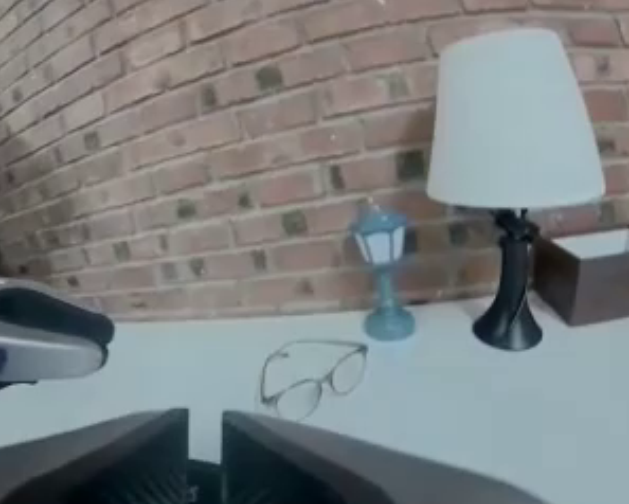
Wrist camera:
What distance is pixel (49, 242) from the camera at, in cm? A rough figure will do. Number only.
58

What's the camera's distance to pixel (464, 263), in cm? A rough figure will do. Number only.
54

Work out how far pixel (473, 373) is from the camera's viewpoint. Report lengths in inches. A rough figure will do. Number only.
15

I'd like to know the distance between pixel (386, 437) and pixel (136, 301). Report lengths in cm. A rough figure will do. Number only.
55

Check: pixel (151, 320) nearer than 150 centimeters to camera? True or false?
True.

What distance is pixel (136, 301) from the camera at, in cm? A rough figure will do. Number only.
61

